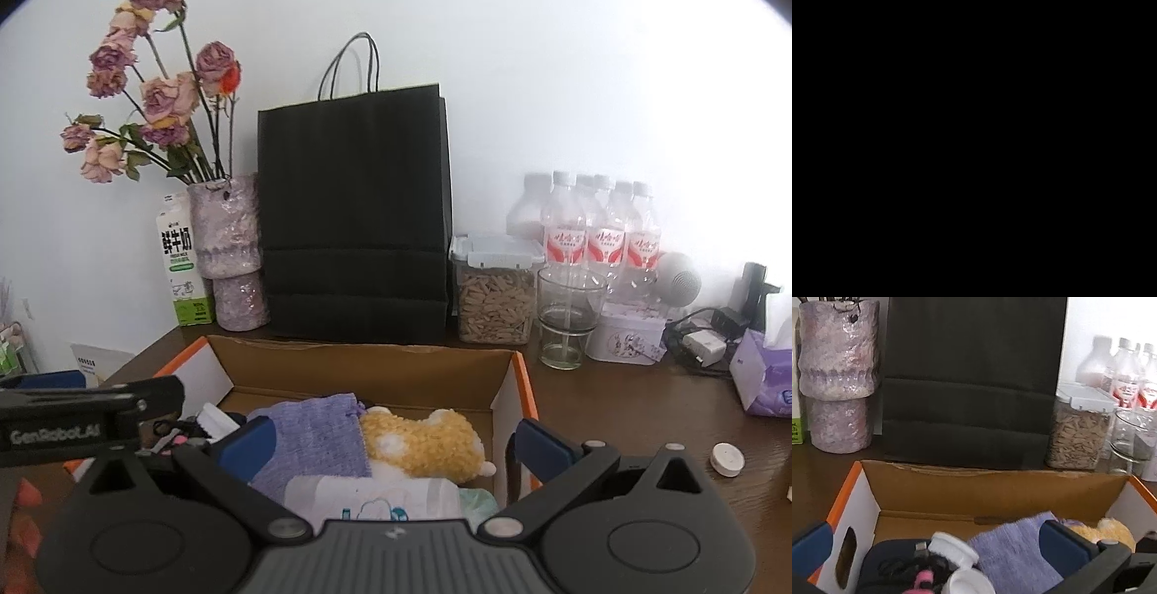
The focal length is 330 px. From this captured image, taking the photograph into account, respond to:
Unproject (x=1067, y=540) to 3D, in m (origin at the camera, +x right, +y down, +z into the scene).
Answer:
(0.037, 0.036, 0.119)

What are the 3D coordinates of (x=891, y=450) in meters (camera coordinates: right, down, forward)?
(-0.130, 0.007, 0.494)

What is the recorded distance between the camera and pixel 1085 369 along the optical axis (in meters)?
0.579

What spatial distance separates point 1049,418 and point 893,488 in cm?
25.8

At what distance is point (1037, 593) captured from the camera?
0.759 ft

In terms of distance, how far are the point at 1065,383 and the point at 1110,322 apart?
15.4cm

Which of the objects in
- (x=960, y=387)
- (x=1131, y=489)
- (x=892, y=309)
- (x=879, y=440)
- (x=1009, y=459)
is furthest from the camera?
(x=879, y=440)

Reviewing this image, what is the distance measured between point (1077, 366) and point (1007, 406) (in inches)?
7.84

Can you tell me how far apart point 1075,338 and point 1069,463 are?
8.94 inches

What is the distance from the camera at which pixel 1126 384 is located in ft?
1.767

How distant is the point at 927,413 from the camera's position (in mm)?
477

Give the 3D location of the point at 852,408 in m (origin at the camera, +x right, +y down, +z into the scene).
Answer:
(-0.189, -0.058, 0.478)

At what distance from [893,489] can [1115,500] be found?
27.8 cm

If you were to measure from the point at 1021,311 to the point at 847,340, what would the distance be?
0.818 feet

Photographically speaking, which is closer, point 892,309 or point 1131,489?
point 1131,489

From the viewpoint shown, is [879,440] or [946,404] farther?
[879,440]

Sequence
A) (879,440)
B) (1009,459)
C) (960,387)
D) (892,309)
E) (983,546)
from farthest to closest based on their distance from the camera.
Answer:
(879,440) > (1009,459) > (960,387) > (892,309) > (983,546)

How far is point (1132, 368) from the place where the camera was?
0.545 meters

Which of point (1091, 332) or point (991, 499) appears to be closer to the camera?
point (991, 499)

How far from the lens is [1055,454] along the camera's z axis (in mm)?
524

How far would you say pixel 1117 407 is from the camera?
1.764ft

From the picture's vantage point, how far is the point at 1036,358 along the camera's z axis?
44.8cm

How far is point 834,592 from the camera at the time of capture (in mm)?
207
